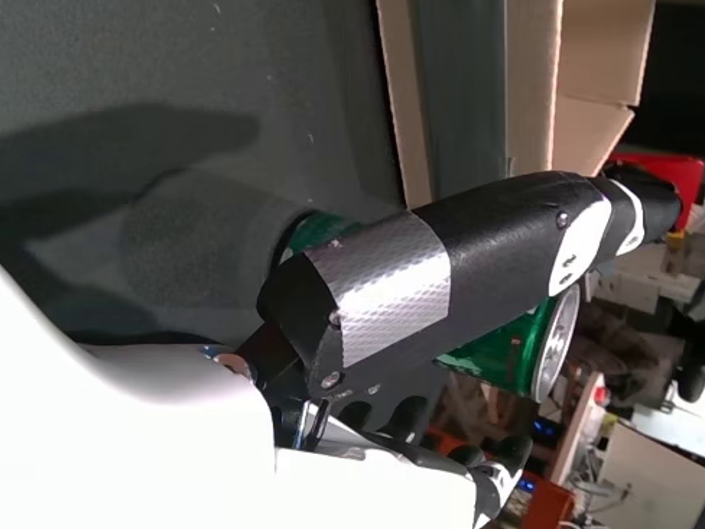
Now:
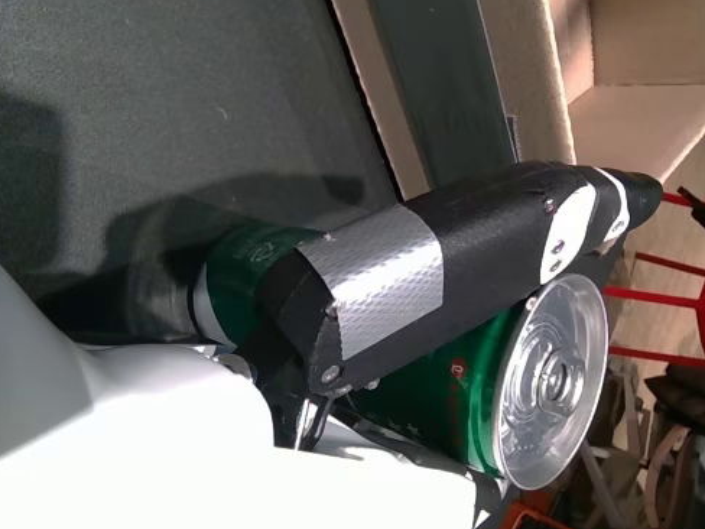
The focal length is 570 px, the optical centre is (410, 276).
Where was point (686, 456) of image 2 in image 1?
hidden
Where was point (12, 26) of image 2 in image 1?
[208, 91]
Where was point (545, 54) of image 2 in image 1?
[545, 126]
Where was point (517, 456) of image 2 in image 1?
[538, 387]
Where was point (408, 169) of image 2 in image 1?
[414, 171]
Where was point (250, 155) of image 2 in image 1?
[321, 166]
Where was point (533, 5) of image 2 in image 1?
[545, 97]
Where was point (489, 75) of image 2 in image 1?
[501, 128]
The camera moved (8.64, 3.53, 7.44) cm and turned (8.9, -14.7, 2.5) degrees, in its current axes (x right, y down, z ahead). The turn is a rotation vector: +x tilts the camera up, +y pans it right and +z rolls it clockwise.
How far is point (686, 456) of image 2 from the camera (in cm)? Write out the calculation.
Same point in image 1: hidden, so can't triangulate
Estimated depth: about 196.7 cm
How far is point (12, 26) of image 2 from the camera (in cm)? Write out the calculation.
Same point in image 1: (208, 91)
Lens distortion: small
Corrected for the turn = (208, 91) rotated by (-8.9, 14.7, -2.5) degrees = (361, 198)
Parallax in x = 361 - 12 = 349 px
Pixels from centre = 361 - 410 = -49 px
Depth = (focal length * move right - pixels from centre * move ahead) / parallax = (570 * 8.64 - (-49) * 7.44) / 349 = (4924.8 - (-364.56)) / 349 = 5289.36 / 349 = 15.2 cm
